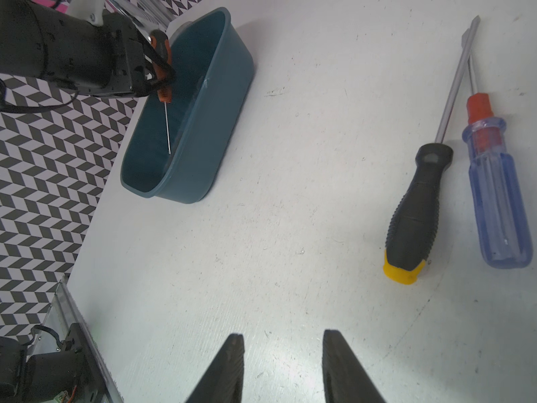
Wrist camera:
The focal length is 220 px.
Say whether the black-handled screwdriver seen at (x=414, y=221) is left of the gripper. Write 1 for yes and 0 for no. 0
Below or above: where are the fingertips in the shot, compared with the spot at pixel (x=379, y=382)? above
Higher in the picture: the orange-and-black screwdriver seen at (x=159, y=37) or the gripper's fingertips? the orange-and-black screwdriver seen at (x=159, y=37)
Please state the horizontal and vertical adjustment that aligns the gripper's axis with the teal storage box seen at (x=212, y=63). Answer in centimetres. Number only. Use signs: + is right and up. -6.7, +11.2
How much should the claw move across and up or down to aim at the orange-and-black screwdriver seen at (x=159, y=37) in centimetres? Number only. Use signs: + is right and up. -14.9, +14.6
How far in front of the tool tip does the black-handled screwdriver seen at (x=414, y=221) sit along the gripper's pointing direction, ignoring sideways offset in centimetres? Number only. 5.7
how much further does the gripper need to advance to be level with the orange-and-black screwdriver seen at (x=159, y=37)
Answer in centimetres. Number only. 29.7
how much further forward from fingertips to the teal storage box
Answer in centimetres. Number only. 23.4
